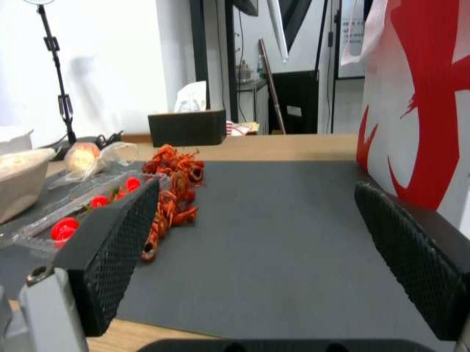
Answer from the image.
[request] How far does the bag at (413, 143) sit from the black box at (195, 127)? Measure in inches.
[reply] 22.5 in.
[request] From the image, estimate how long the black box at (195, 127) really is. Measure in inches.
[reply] 9.6 in.
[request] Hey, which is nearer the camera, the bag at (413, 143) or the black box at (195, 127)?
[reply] The bag.
